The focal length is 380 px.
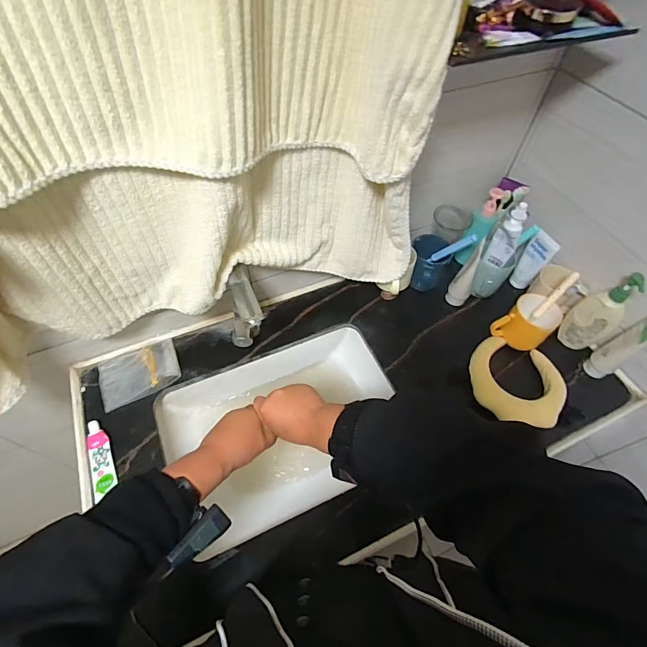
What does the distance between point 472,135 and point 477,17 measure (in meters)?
0.328

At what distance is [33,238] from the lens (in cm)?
45.3

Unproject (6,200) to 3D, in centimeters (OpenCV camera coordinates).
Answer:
(-31.2, -12.1, 37.0)

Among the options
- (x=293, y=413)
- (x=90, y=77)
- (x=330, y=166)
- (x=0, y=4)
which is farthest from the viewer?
(x=330, y=166)

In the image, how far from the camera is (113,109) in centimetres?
39.8

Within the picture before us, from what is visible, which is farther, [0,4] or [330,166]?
[330,166]

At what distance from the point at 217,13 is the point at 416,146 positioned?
10.72 inches

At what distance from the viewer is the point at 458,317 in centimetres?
79.2

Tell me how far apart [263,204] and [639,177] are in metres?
0.636

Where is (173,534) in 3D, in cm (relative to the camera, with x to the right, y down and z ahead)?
(-15.9, 22.3, 39.9)

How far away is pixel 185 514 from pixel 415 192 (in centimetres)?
78.8

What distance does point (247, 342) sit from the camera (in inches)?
28.38

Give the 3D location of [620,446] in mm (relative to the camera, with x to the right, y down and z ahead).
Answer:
(644, 268, 818)

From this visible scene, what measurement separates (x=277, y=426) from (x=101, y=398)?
38.8 cm

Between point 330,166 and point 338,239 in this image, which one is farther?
point 338,239

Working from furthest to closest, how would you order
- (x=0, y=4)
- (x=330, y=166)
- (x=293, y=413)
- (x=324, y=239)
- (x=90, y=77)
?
(x=324, y=239), (x=330, y=166), (x=293, y=413), (x=90, y=77), (x=0, y=4)

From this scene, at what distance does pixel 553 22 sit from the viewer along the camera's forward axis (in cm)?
46.6

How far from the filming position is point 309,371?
2.801 ft

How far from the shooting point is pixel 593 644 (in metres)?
0.234

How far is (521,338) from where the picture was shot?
2.448 feet

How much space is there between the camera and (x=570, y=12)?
458mm

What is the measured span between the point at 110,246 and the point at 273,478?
0.499 metres

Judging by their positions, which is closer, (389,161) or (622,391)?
(389,161)
